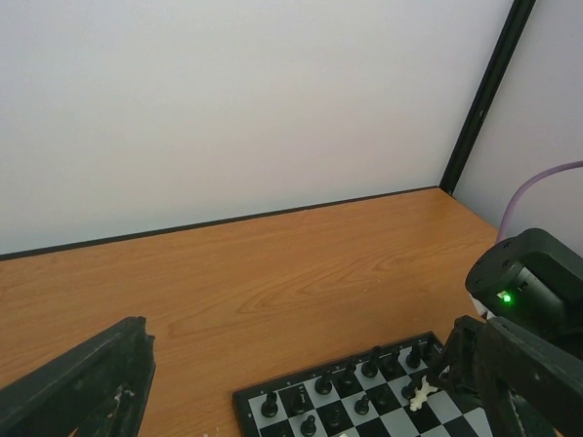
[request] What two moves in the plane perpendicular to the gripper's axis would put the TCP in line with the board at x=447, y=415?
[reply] right by 15.1 centimeters, down by 32.2 centimeters
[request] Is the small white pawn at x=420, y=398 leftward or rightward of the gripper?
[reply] right
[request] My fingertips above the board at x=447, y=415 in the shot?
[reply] yes
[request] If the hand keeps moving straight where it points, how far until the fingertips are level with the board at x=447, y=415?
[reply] approximately 21.6 centimeters
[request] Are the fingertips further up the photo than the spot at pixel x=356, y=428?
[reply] yes
